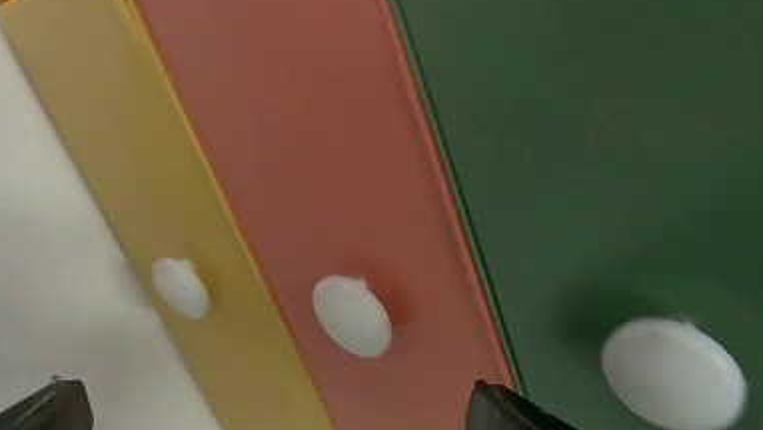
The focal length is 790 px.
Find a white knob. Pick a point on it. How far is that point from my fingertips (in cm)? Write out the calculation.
Where the fingertips would meet: pixel (272, 397), depth ≈ 14.9 cm
White knob: pixel (354, 317), depth ≈ 17.5 cm
Forward = object depth - fingertip depth = 17.5 - 14.9 = 2.6 cm
Right of the fingertips ≈ 1.8 cm
Down from the fingertips ≈ -1.4 cm
Distance = √(forward² + right² + down²) = √(2.6² + 1.8² + (-1.4)²) = 3.5 cm
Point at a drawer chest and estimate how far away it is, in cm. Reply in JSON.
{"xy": [280, 111], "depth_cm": 15.9}
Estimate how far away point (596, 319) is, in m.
0.134
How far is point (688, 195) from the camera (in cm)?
10.9
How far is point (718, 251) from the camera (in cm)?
11.1
